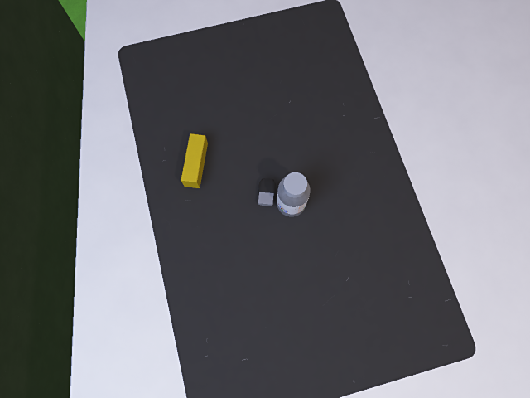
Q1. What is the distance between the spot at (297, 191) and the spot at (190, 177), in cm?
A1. 16.3 centimeters.

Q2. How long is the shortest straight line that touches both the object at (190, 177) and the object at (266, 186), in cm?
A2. 8.7 centimeters.

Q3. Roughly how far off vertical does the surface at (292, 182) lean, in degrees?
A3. 90 degrees.

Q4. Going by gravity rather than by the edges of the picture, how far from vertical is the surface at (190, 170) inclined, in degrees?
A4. 90 degrees.

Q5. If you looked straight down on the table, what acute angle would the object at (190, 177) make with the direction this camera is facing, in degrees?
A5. 7 degrees.

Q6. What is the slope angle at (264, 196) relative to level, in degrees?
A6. 2 degrees.

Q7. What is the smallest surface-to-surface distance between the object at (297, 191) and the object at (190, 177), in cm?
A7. 11.6 centimeters.

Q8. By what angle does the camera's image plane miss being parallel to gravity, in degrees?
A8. 73 degrees.

